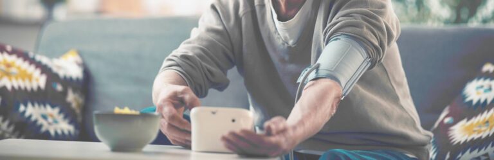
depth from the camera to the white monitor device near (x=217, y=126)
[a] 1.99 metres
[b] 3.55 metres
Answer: a
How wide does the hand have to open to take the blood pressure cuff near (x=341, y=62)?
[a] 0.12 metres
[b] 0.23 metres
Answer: a
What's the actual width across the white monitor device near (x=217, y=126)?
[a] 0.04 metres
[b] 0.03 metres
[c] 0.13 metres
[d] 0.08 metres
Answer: c
